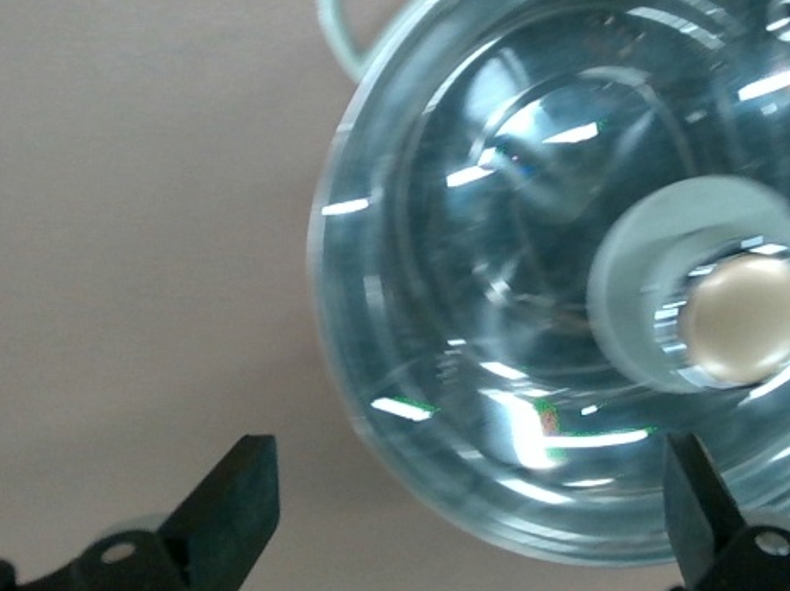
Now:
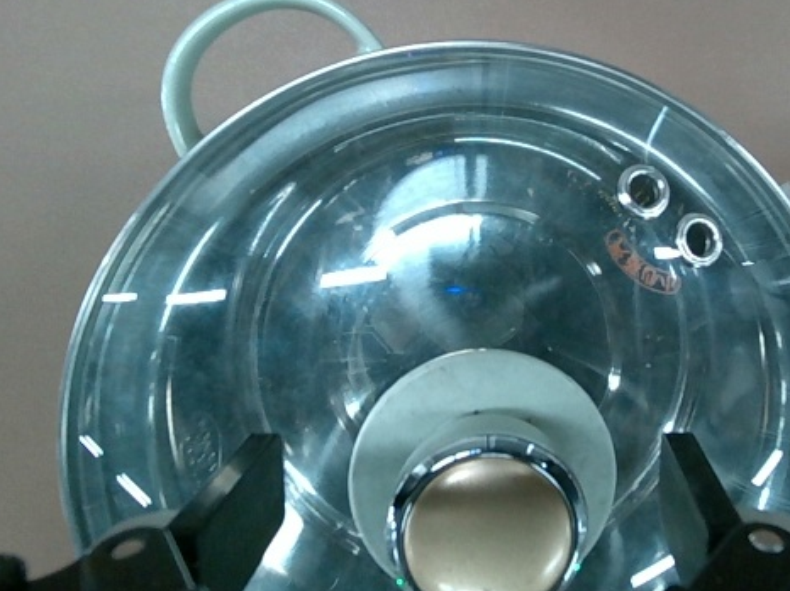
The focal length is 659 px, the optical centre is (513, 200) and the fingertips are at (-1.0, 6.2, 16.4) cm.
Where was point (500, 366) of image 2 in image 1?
[705, 188]
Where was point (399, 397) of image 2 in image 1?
[628, 235]
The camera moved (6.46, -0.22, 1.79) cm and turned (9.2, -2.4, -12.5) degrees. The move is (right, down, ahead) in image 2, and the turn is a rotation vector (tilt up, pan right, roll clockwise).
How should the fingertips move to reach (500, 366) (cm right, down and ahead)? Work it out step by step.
Same point in image 1: (705, 188)
Lens distortion: small
Corrected for the turn = (705, 188) rotated by (-9.2, 2.4, 12.5) degrees = (725, 341)
Disparity in x = 725 - 500 = 225 px
Pixels from centre = 725 - 513 = 212 px
Depth = (focal length * move right - pixels from centre * move ahead) / disparity = (659 * 6.46 - 212 * 1.79) / 225 = (4257.14 - 379.48) / 225 = 3877.66 / 225 = 17.2 cm
Right of the camera = (x - centre x) * depth / focal length = (500 - 513) * 17.2 / 659 = -0.3 cm
Down from the camera = (y - centre y) * depth / focal length = (366 - 200) * 17.2 / 659 = 4.3 cm
Offset = (right, down, depth) - fingertips = (-0.3, 4.3, 17.2) - (-1.0, 6.2, 16.4) = (0.7, -1.9, 0.8) cm
Between the fingers? maybe
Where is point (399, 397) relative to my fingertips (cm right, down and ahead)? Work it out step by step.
Same point in image 1: (628, 235)
Lens distortion: small
Corrected for the turn = (628, 235) rotated by (-9.2, 2.4, 12.5) degrees = (637, 371)
Disparity in x = 637 - 399 = 238 px
Pixels from centre = 637 - 513 = 124 px
Depth = (focal length * move right - pixels from centre * move ahead) / disparity = (659 * 6.46 - 124 * 1.79) / 238 = (4257.14 - 221.96) / 238 = 4035.18 / 238 = 17.0 cm
Right of the camera = (x - centre x) * depth / focal length = (399 - 513) * 17.0 / 659 = -2.9 cm
Down from the camera = (y - centre y) * depth / focal length = (397 - 200) * 17.0 / 659 = 5.1 cm
Offset = (right, down, depth) - fingertips = (-2.9, 5.1, 17.0) - (-1.0, 6.2, 16.4) = (-1.9, -1.1, 0.6) cm
Between the fingers? maybe
